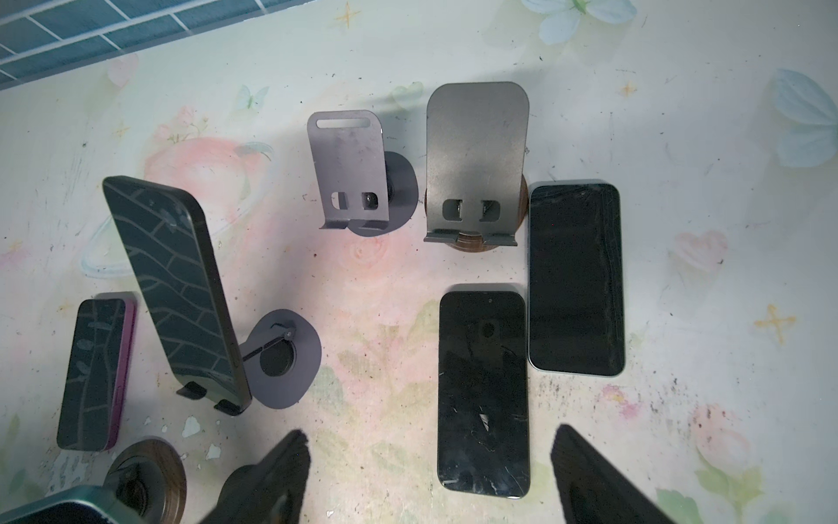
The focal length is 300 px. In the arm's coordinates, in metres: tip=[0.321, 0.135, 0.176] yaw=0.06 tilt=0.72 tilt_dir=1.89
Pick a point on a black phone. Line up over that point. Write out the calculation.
Black phone: at (484, 411)
Spot straight below the gripper: (465, 382)
Offset right in the picture ≈ 0.015 m
Offset up in the picture ≈ -0.021 m
Picture right, in the arm's axes = (cos(yaw), sin(yaw)) = (cos(0.06), sin(0.06)) = (0.998, 0.060)
Picture up, in the arm's axes = (-sin(yaw), cos(yaw)) = (-0.060, 0.998)
Move = offset right × picture right + offset up × picture up = 0.015 × (0.998, 0.060) + (-0.021) × (-0.060, 0.998) = (0.016, -0.020) m
New position = tip + move = (0.321, 0.135) + (0.016, -0.020) = (0.337, 0.115) m
Distance to move = √(0.016² + (-0.020)²) = 0.026 m
Lined up already (within 0.02 m)? 0.026 ≥ 0.02, so no
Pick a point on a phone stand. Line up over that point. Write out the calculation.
Phone stand: at (478, 115)
Spot straight below the gripper: (465, 382)
Offset right in the picture ≈ 0.023 m
Offset up in the picture ≈ 0.169 m
Picture right, in the arm's axes = (cos(yaw), sin(yaw)) = (cos(0.06), sin(0.06)) = (0.998, 0.060)
Picture up, in the arm's axes = (-sin(yaw), cos(yaw)) = (-0.060, 0.998)
Move = offset right × picture right + offset up × picture up = 0.023 × (0.998, 0.060) + 0.169 × (-0.060, 0.998) = (0.013, 0.170) m
New position = tip + move = (0.321, 0.135) + (0.013, 0.170) = (0.334, 0.305) m
Distance to move = √(0.013² + 0.170²) = 0.170 m
Lined up already (within 0.02 m)? 0.170 ≥ 0.02, so no
